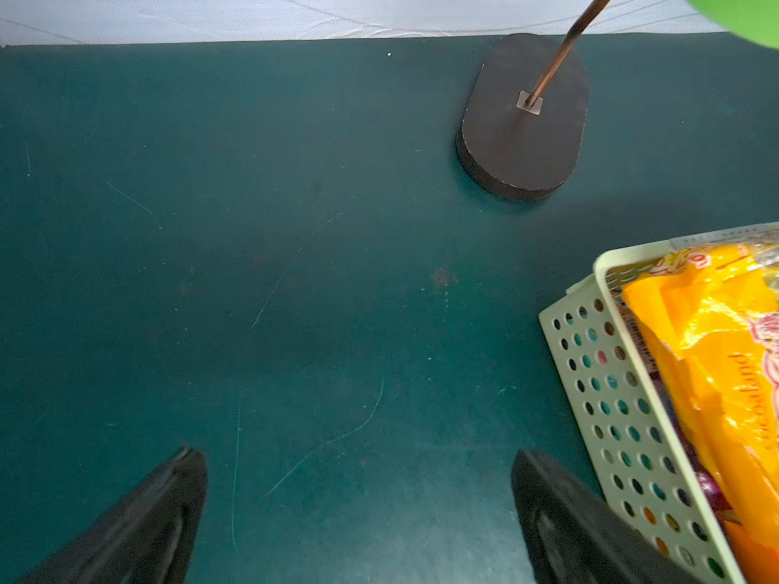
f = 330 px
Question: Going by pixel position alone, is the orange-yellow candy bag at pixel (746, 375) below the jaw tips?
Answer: no

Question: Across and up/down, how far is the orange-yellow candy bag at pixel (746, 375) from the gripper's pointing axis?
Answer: 193mm right, 24mm down

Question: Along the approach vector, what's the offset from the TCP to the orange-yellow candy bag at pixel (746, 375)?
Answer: 63mm

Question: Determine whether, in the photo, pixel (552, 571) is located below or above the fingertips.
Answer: below

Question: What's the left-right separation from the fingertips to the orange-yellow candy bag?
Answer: 193mm right

